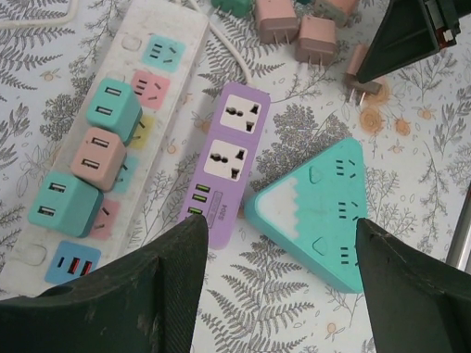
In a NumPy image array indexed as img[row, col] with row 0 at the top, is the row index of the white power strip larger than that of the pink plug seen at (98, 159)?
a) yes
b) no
b)
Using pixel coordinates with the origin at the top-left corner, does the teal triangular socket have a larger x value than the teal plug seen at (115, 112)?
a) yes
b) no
a)
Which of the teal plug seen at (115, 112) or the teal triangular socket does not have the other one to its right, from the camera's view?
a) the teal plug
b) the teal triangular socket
b)
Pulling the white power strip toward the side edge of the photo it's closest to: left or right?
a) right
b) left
b)
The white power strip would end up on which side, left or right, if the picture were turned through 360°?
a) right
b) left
b)
